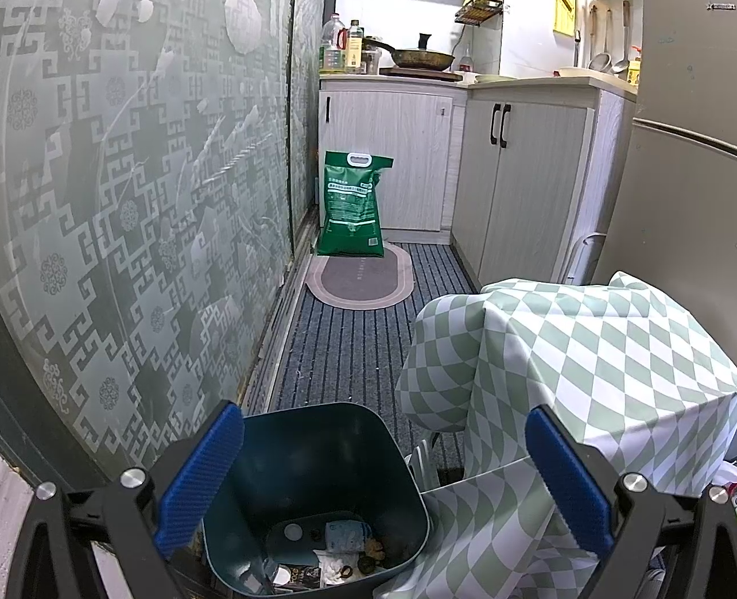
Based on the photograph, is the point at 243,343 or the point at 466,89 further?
the point at 466,89

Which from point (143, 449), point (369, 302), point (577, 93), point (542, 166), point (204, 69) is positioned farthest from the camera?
point (369, 302)

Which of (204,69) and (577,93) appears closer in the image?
(204,69)

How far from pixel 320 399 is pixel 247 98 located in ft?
2.15

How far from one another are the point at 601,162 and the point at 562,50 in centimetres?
103.5

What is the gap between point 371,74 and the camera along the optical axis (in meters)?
1.25

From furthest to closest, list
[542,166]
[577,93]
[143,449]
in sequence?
[542,166] > [577,93] > [143,449]

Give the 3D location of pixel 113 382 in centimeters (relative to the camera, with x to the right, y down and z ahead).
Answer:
(-22.7, 7.2, 24.7)

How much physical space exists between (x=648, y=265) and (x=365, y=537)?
65.8 cm

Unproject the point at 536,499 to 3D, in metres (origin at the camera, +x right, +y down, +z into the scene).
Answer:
(0.105, 0.126, 0.177)

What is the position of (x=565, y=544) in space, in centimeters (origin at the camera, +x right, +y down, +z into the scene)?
(15.4, 19.4, 19.5)

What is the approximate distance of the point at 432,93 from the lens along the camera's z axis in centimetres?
121.4

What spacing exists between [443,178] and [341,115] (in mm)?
502

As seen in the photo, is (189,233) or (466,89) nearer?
(189,233)

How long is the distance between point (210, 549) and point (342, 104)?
1.42 m

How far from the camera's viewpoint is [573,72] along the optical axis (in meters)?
0.55

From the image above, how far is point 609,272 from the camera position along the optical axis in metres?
0.56

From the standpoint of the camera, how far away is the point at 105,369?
0.772 feet

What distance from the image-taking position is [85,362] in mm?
209

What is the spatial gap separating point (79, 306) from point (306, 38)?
4.361 ft

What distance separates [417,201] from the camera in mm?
1475

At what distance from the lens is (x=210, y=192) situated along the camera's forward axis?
0.45m

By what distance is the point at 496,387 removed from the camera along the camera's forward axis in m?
0.28
